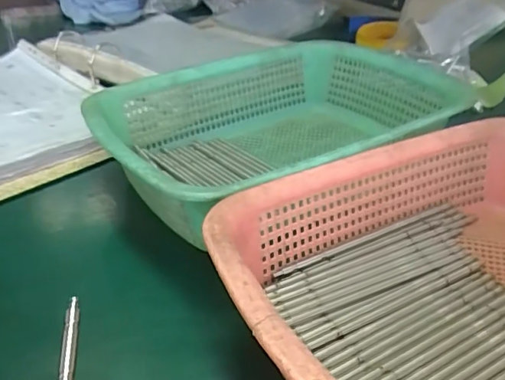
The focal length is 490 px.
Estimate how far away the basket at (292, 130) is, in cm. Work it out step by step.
Edges: (157, 215), (439, 70)
True size ≈ 28.3 cm
Size in the image = √((439 - 157)² + (215 - 70)²) = 317 px
Depth = focal length · true size / size in the image = 490 · 28.3 / 317 = 43.7 cm
